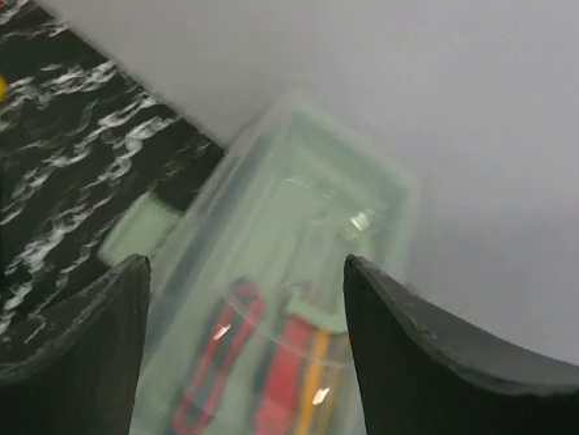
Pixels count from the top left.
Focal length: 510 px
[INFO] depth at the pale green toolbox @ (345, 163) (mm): 551
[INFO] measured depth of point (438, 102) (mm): 590
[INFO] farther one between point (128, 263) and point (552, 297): point (552, 297)
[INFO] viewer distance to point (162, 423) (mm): 359
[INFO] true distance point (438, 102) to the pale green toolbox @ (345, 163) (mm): 138
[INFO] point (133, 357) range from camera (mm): 125
